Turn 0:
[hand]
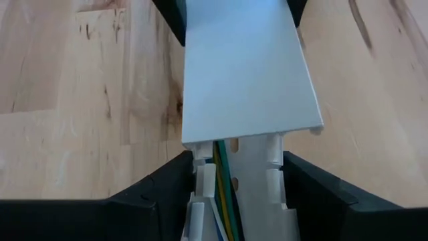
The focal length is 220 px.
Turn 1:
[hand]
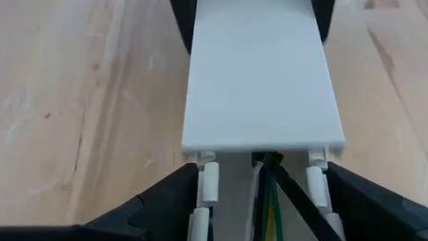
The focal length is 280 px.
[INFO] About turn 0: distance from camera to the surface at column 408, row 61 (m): 0.15
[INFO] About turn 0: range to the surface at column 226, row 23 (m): 0.10
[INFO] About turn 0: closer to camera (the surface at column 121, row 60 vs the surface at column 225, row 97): surface at column 225, row 97
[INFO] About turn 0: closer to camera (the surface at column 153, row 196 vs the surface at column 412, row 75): surface at column 153, row 196
